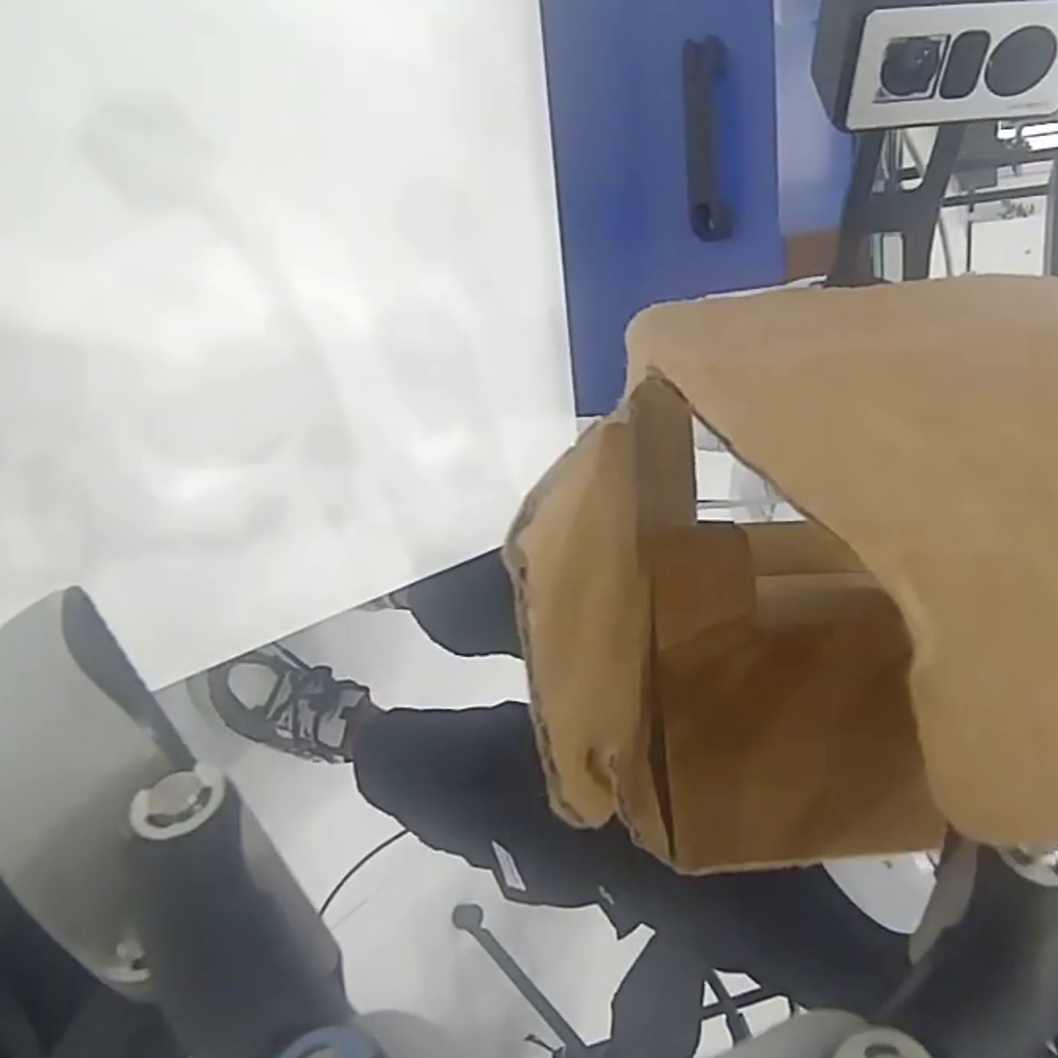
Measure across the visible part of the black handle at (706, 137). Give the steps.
Real size ~ 14.5 cm
Edge pixels: (703, 38), (711, 240)
Size in the image = sqrt((711 - 703)**2 + (240 - 38)**2) = 202 px
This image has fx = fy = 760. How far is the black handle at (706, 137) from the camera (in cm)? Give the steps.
Depth = focal length * real size / size in the image = 760 * 14.5 / 202 = 54.6 cm
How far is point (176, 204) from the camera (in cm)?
30.7
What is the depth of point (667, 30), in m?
0.56
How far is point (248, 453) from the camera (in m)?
0.35
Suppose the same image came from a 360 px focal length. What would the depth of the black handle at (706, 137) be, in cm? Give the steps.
Depth = focal length * real size / size in the image = 360 * 14.5 / 202 = 25.8 cm
